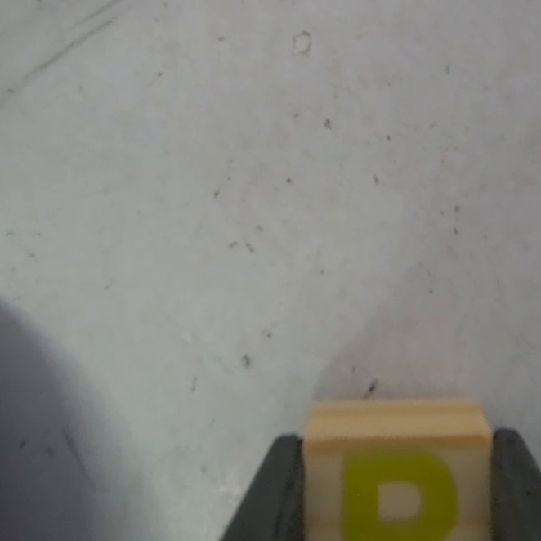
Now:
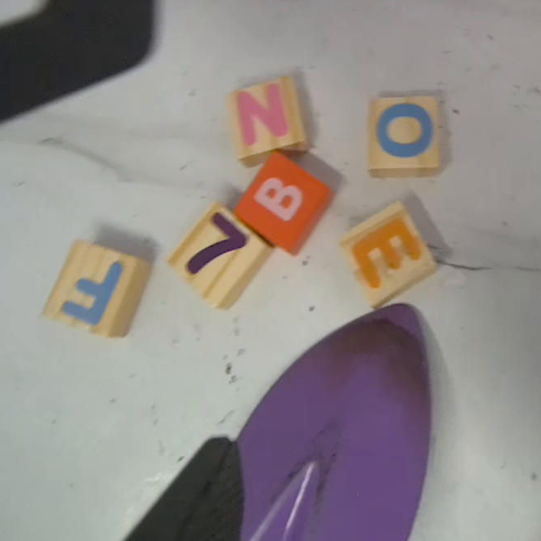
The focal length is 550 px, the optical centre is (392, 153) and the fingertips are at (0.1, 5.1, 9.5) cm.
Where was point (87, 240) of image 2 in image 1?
out of view
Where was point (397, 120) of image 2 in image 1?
out of view
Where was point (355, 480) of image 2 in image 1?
out of view
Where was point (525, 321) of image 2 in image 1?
[99, 139]
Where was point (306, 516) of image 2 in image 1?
out of view
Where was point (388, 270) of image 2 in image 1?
out of view
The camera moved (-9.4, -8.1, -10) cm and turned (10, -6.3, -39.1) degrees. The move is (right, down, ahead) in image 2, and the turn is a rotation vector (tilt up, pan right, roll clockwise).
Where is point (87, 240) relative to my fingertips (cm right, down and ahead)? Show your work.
Match in image 1: out of view, so can't triangulate
Depth ~ 23.9 cm
Right of the camera ~ -13.3 cm
Down from the camera ~ 3.5 cm
From the fingertips = (right, down, depth) - fingertips = (-13.3, 3.5, 23.9) - (0.1, 5.1, 9.5) = (-13.4, -1.6, 14.4) cm
Between the fingers? no
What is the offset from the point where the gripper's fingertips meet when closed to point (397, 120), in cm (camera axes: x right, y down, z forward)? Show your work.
Match in image 1: out of view, so can't triangulate
Depth ~ 23.6 cm
Right of the camera = (x - centre x) * depth / focal length = (397 - 392) * 23.6 / 550 = 0.2 cm
Down from the camera = (y - centre y) * depth / focal length = (120 - 153) * 23.6 / 550 = -1.4 cm
From the fingertips = (right, down, depth) - fingertips = (0.2, -1.4, 23.6) - (0.1, 5.1, 9.5) = (0.1, -6.5, 14.1) cm
Between the fingers? no
